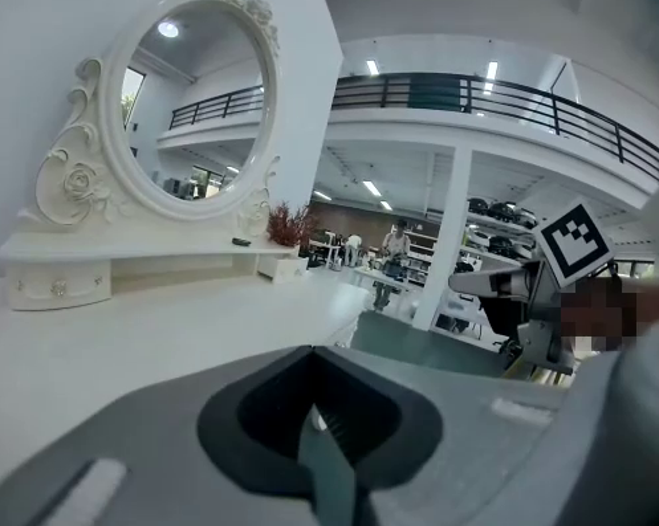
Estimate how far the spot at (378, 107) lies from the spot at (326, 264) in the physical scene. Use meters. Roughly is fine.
about 3.5 m
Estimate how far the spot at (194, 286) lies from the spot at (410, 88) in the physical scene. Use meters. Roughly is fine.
about 3.6 m
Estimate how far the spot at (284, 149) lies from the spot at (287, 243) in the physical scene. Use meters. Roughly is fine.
about 0.4 m
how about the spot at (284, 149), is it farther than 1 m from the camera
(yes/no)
no
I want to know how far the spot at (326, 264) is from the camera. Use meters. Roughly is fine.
about 4.9 m
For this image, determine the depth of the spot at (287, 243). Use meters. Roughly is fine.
about 0.8 m
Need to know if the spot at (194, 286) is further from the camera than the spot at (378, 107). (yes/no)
no
